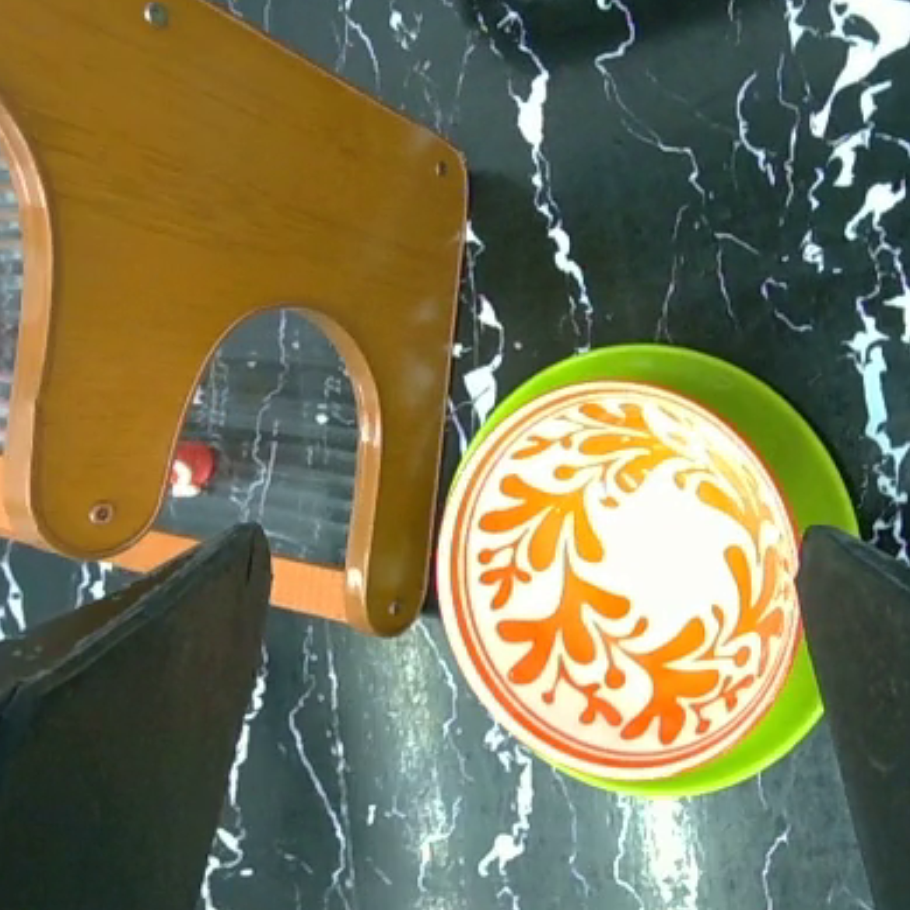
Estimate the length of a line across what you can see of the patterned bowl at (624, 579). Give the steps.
Actual size ≈ 11.4 cm
Opposite edges: (619, 381), (619, 780)
Size in pixels = 780 - 381 = 399 px
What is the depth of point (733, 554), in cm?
28.8
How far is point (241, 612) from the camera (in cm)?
13.3
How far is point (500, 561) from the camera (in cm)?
30.3
